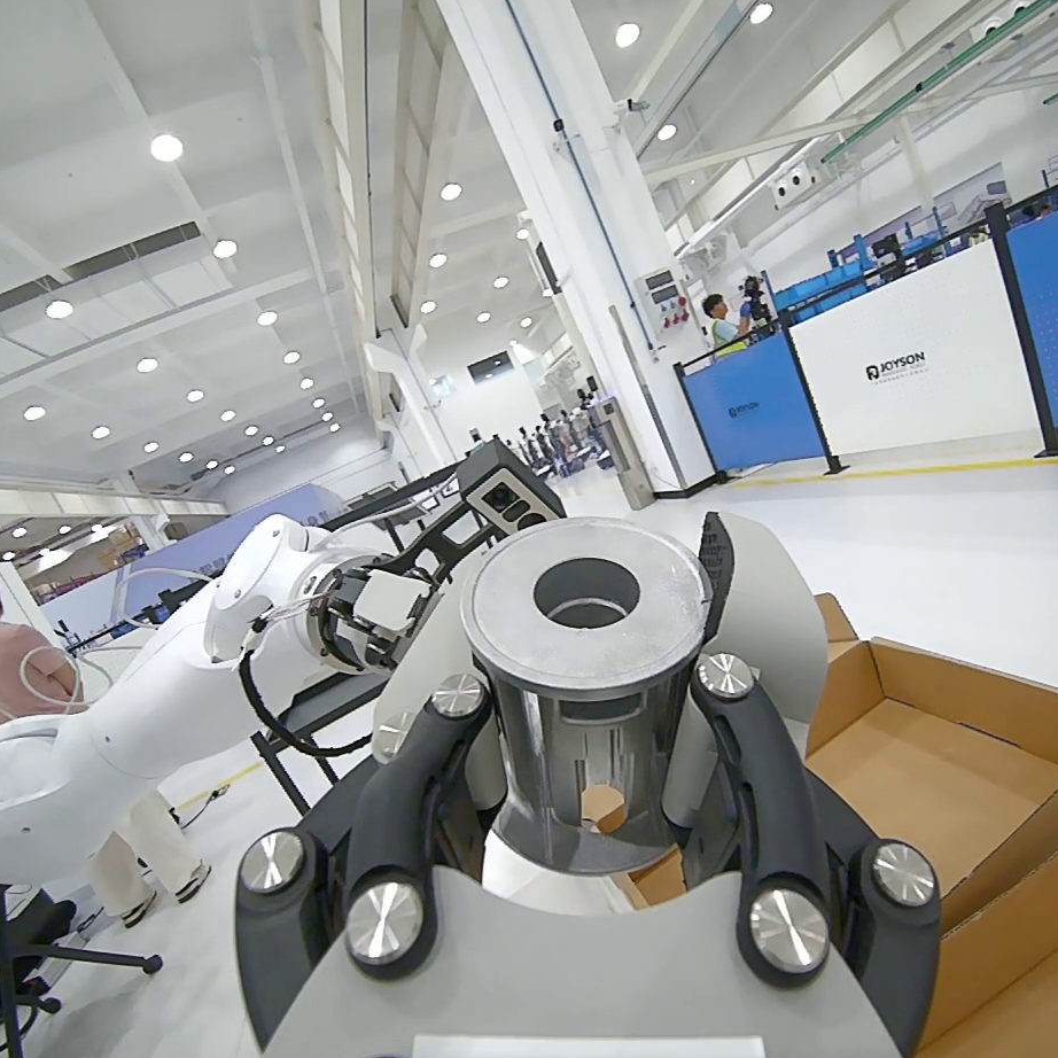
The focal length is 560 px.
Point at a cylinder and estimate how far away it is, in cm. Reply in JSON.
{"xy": [597, 603], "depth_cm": 10.9}
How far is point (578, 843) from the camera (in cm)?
10.7
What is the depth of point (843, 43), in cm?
417.2
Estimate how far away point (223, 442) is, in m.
5.966
